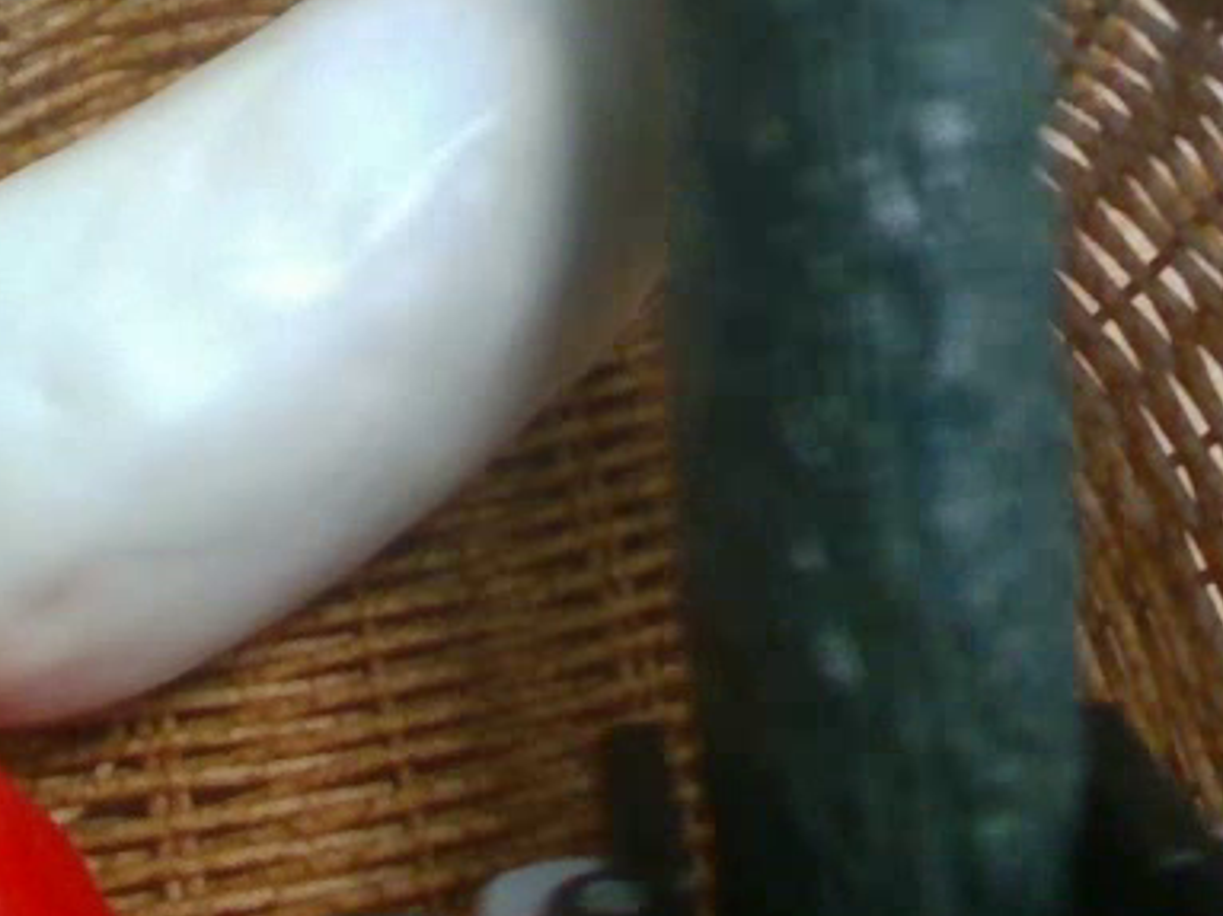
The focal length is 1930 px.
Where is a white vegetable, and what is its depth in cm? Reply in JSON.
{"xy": [177, 320], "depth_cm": 19.9}
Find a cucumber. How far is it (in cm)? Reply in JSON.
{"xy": [876, 368], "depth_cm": 14.9}
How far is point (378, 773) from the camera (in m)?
0.241
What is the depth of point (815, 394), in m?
0.150
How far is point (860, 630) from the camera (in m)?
0.150
